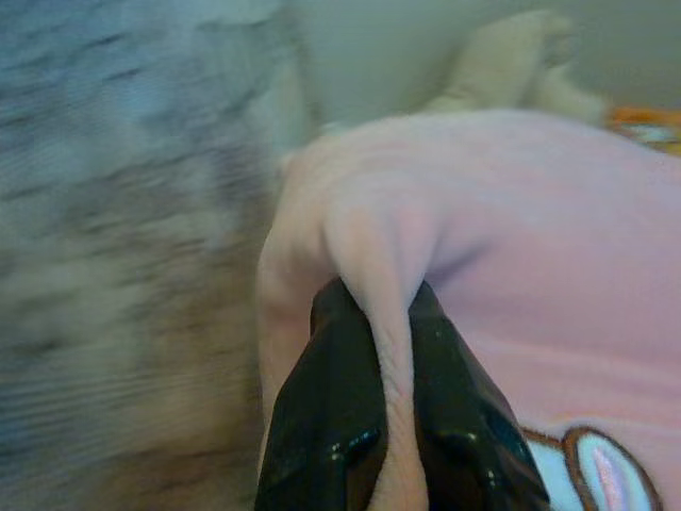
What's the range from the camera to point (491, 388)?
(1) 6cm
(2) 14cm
1

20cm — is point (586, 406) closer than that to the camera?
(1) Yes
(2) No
1

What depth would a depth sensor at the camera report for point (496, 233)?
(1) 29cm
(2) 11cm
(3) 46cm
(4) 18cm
2

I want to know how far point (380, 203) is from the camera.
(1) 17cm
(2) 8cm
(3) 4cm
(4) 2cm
2

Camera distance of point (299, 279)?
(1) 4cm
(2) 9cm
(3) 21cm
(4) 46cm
2

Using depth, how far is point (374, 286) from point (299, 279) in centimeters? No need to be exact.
3cm.

